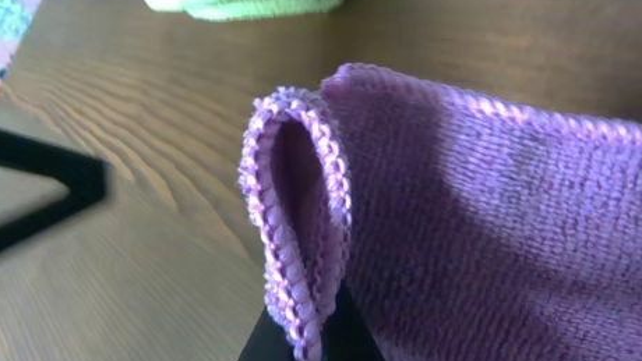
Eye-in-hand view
1. Tell me the distance from the camera to the surface at [357, 9]. Answer in mm.
242 millimetres.
2. distance from camera to the hem near [306, 236]? Answer in mm.
82 millimetres.
3. what's the real distance the hem near [306, 236] to the surface at [120, 328]
Answer in mm.
255 millimetres.
4. How far off is the surface at [182, 81] from whoever took this picture? Answer in mm.
328 millimetres.
5. Tell me which of the surface at [215, 278] and the surface at [120, 328] sits nearer to the lens.
The surface at [215, 278].
